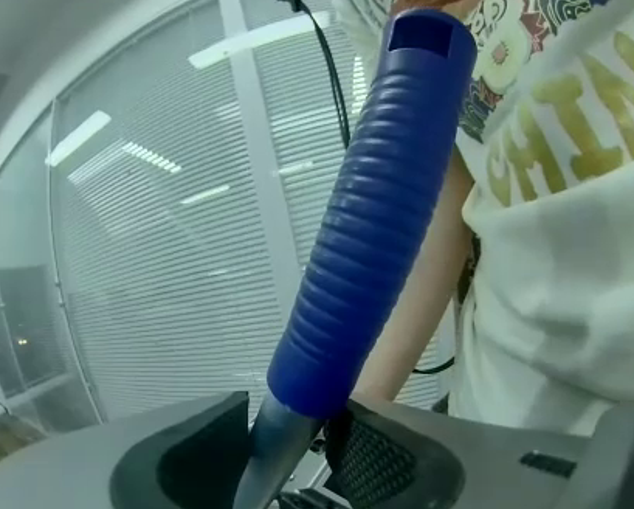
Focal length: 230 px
- Distance of the surface at (272,135) from the lens in m? Just the number.
= 0.783
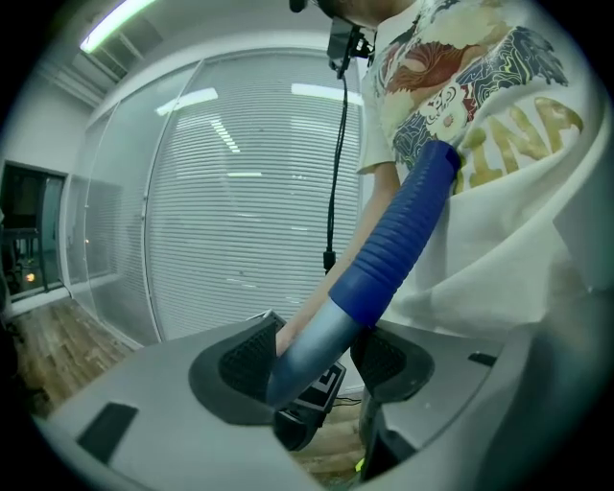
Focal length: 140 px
- Distance of the surface at (349,150) from the lens in m? Just the number.
= 0.677
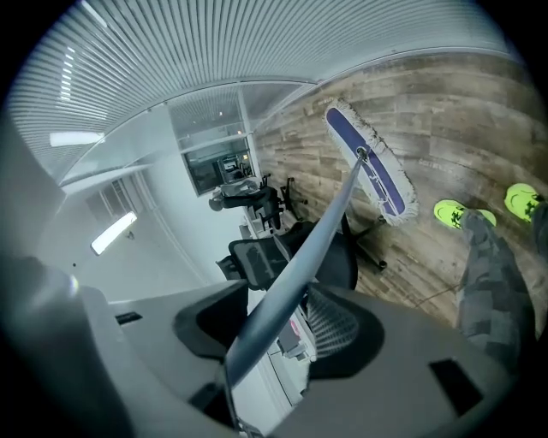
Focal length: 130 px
- Distance of the surface at (188,129) from the lens in m? Just the number.
= 1.318
